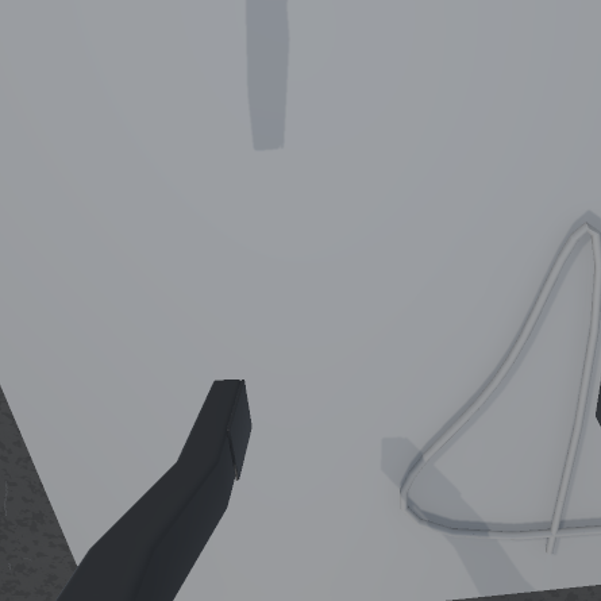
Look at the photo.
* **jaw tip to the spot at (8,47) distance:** 148 millimeters.
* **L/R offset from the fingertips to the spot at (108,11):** 84 millimeters to the left.
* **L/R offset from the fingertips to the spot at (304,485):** 39 millimeters to the left.
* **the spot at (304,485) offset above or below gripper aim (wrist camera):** 74 millimeters down.
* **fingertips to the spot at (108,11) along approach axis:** 49 millimeters.
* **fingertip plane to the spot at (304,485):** 41 millimeters.
